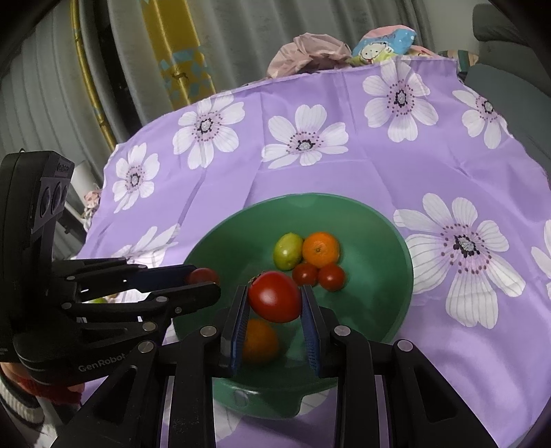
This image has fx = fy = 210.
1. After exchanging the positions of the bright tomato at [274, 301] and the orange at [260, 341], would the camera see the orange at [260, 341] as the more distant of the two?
no
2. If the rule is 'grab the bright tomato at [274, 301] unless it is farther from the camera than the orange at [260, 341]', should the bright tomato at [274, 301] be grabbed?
yes
